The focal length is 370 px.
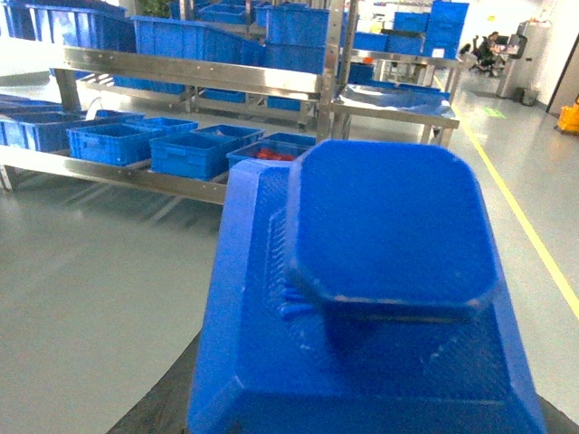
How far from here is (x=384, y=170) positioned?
59 mm

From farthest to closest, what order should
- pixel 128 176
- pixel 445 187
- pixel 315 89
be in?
pixel 128 176
pixel 315 89
pixel 445 187

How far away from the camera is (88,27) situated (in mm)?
1555

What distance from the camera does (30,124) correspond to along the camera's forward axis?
1863 millimetres

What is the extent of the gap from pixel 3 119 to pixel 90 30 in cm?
80.5

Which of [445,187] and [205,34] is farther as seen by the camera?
[205,34]

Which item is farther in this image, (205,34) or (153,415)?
(205,34)

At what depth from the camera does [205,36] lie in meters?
1.54

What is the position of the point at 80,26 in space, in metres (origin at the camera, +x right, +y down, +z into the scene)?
(-0.942, -0.860, 1.561)

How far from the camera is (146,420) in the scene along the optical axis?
0.07 metres

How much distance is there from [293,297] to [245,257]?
0.01 m

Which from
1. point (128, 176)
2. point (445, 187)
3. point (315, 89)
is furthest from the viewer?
point (128, 176)

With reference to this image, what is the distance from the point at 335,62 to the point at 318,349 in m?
1.59

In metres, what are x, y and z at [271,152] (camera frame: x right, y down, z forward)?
(-0.154, -0.417, 2.070)

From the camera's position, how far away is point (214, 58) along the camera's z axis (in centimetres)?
164.6

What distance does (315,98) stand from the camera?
4.970 ft

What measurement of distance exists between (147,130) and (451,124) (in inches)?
65.44

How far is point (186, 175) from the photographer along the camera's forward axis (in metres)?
1.84

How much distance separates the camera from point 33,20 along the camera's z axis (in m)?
1.61

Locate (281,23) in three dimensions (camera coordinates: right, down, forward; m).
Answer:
(-0.088, -1.023, 1.838)

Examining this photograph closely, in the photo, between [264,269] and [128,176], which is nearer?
[264,269]

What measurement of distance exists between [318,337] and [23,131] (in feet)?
7.83

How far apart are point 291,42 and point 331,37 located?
0.48 meters
